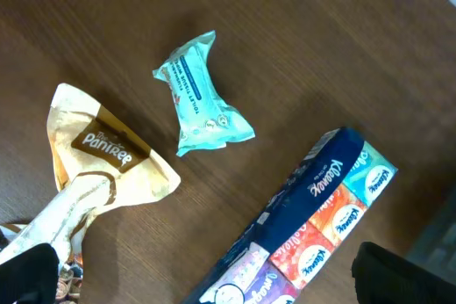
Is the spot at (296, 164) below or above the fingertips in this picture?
above
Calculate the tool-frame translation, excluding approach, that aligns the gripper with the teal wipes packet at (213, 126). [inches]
0.1 in to the left, 0.9 in down
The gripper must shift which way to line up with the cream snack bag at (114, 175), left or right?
left
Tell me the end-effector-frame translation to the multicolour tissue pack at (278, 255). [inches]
2.3 in to the right, 5.0 in down, 5.1 in forward
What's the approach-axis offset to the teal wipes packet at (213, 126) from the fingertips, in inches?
7.8 in
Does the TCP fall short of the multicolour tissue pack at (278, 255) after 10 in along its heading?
no
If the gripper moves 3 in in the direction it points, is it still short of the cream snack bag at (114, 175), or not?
yes
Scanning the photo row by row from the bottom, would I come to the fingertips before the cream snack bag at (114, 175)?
yes
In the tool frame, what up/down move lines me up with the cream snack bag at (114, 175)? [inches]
2.4 in down
